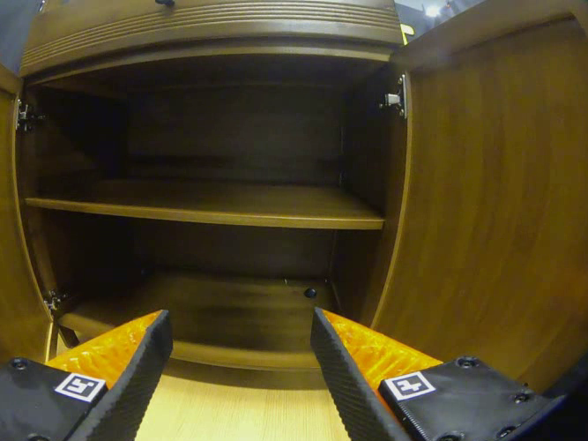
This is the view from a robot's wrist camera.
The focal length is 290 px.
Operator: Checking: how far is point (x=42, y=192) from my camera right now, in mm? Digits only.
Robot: 340
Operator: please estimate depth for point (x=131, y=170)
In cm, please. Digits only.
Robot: 61.7
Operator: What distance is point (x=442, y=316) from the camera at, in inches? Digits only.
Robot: 8.0
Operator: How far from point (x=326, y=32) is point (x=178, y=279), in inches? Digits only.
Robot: 26.6
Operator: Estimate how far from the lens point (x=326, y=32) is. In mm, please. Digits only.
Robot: 244
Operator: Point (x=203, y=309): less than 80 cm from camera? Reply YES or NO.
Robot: YES
